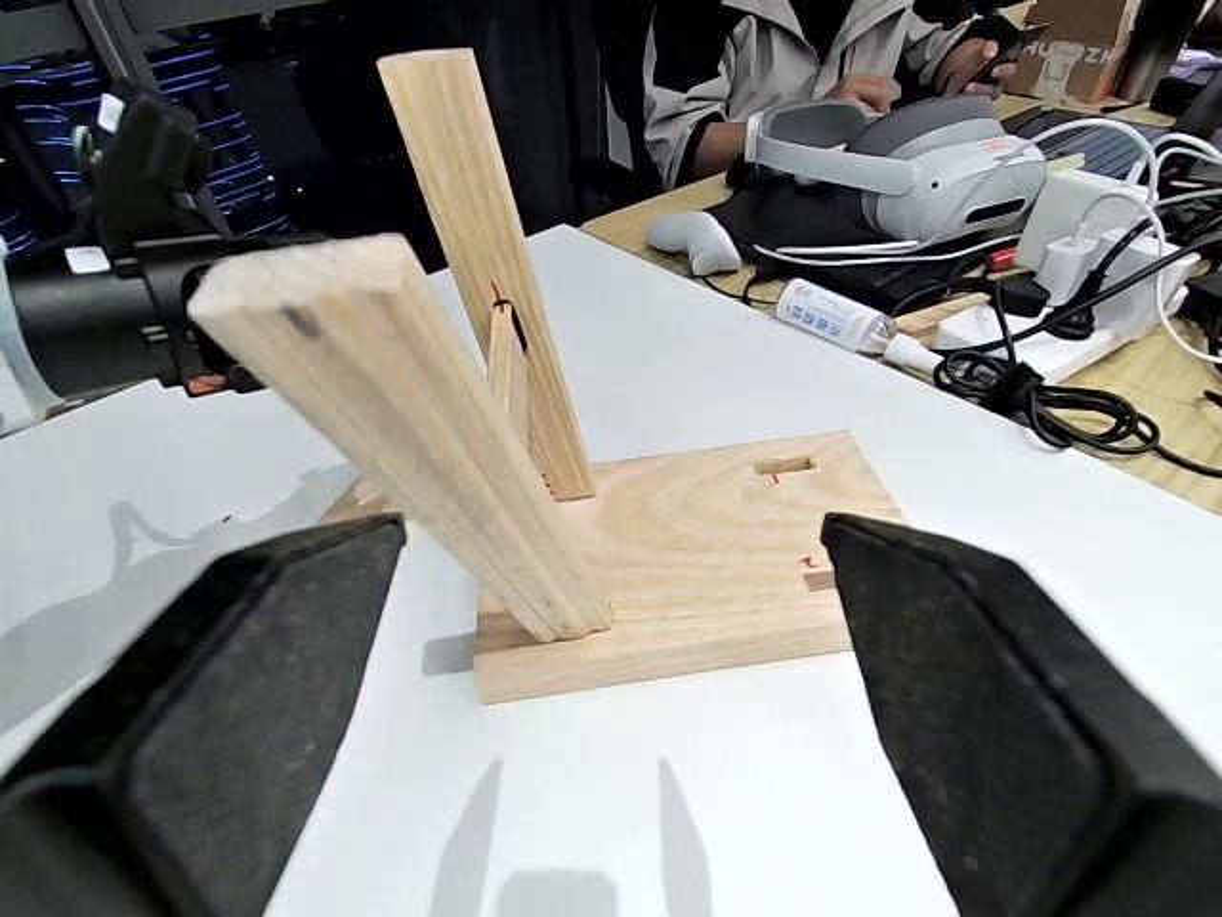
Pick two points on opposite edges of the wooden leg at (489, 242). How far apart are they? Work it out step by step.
Real size ≈ 21.0 cm
Opposite edges: (422, 51), (579, 498)
Size in pixels = √((579 - 422)² + (498 - 51)²) = 474 px
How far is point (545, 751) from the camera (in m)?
0.27
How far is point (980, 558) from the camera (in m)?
0.07
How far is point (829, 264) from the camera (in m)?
0.54
